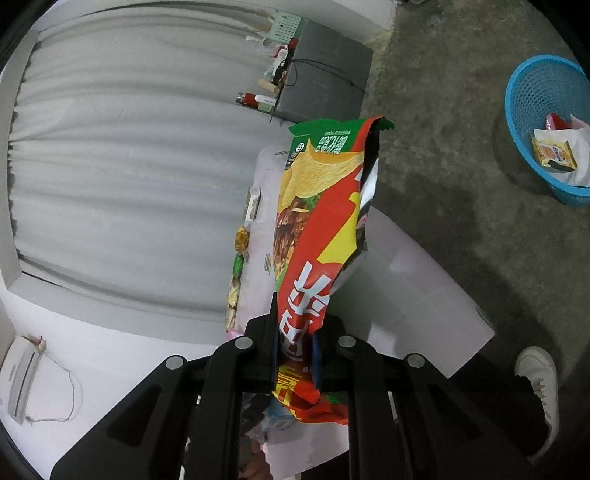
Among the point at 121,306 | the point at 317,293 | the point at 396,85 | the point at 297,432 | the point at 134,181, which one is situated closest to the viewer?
the point at 317,293

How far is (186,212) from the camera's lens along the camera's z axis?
3.741 ft

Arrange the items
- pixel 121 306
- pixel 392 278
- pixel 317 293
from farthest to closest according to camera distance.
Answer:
pixel 121 306 > pixel 392 278 > pixel 317 293

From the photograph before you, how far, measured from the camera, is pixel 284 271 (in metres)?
0.095

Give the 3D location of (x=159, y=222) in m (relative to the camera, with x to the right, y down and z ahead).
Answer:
(-0.753, -0.117, 1.114)

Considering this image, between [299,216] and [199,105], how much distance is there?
1.140 m

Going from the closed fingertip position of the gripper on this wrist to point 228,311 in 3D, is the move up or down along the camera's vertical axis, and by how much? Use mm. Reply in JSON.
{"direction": "down", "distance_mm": 186}

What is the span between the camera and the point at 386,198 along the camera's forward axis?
789mm

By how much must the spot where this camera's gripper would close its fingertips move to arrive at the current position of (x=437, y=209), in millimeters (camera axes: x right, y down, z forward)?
(425, -136, 437)

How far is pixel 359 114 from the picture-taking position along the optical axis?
3.186 feet

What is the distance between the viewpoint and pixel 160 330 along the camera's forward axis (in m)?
1.246

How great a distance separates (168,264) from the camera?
4.007 ft

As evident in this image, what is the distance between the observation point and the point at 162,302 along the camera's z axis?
1324 millimetres

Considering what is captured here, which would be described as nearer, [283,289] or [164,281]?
[283,289]

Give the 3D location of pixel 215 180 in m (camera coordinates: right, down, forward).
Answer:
(-0.405, -0.329, 1.108)

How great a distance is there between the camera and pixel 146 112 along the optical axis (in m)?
0.826

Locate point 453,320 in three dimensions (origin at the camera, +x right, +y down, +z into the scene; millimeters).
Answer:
(96, 46, 106)

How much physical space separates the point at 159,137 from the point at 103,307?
1.216 meters

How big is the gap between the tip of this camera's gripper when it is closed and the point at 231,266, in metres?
1.276

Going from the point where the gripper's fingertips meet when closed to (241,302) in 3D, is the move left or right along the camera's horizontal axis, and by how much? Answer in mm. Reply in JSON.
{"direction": "left", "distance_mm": 145}

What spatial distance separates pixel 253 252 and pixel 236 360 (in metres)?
0.451

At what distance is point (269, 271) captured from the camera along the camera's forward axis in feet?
1.223

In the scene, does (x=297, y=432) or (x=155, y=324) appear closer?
(x=297, y=432)

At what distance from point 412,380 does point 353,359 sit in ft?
0.073

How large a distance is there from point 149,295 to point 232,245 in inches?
27.41

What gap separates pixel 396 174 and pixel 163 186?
3.660 feet

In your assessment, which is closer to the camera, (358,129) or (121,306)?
(358,129)
